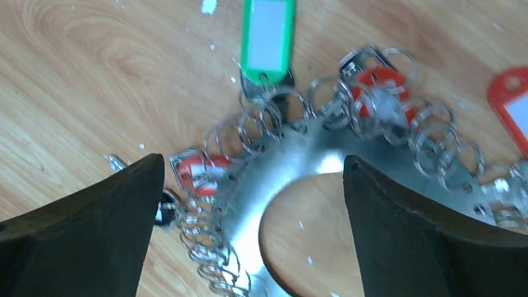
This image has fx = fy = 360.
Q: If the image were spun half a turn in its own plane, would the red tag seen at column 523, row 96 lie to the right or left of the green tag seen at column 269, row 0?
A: Left
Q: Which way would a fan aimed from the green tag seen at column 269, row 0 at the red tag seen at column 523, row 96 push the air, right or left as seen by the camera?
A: Right
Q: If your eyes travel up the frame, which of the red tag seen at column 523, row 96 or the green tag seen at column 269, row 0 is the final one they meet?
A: The green tag
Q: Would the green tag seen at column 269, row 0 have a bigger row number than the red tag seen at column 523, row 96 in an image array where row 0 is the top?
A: No
